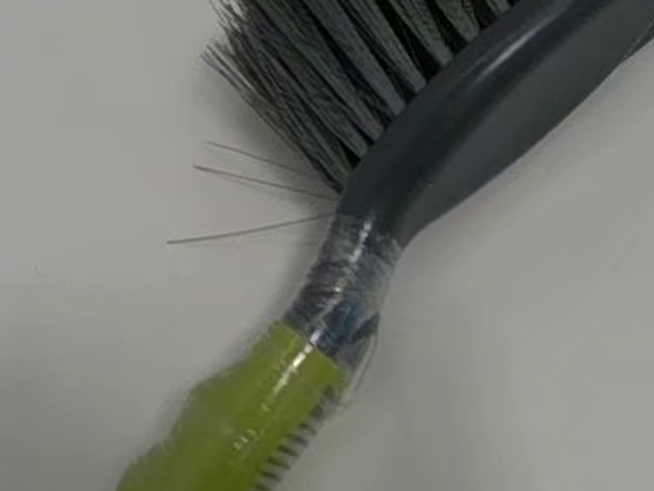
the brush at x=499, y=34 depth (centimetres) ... 23
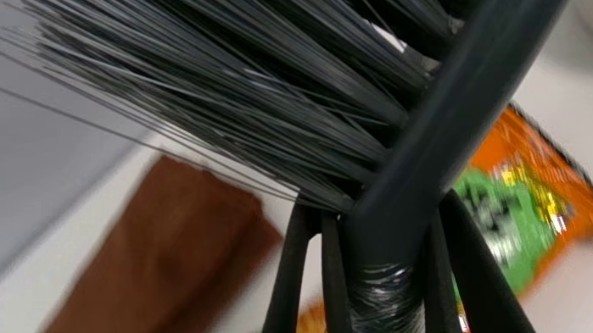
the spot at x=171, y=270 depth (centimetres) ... 34
